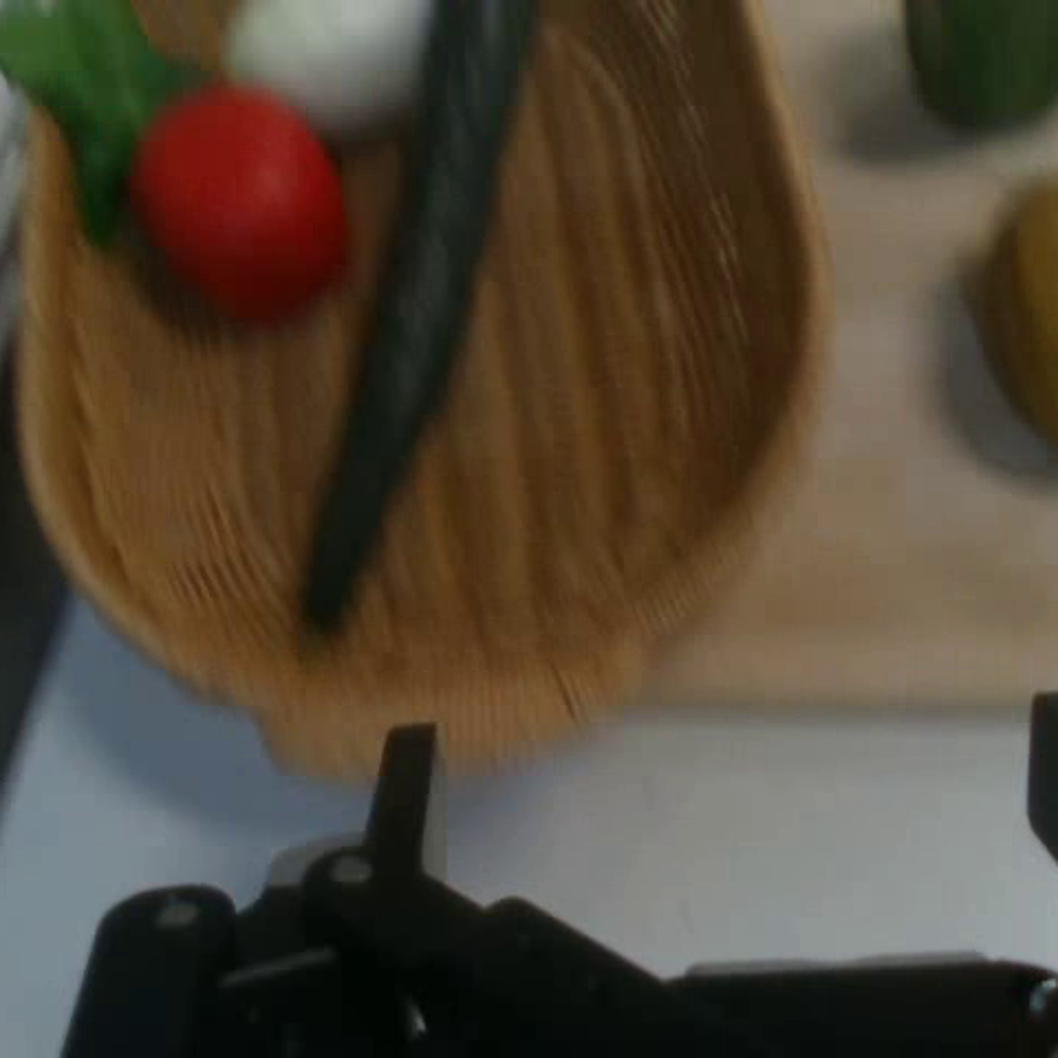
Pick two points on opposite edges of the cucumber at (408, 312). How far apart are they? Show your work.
Real size: about 3.3 cm
Edges: (375, 305), (465, 326)
Size in the image = sqrt((465 - 375)^2 + (326 - 305)^2) = 92 px
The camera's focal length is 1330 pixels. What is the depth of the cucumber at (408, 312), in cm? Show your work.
Depth = focal length * real size / size in the image = 1330 * 3.3 / 92 = 47.7 cm
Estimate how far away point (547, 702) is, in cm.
38.0
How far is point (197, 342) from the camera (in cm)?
51.5
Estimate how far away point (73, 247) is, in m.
0.49
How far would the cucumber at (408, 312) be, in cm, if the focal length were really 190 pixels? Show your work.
Depth = focal length * real size / size in the image = 190 * 3.3 / 92 = 6.8 cm
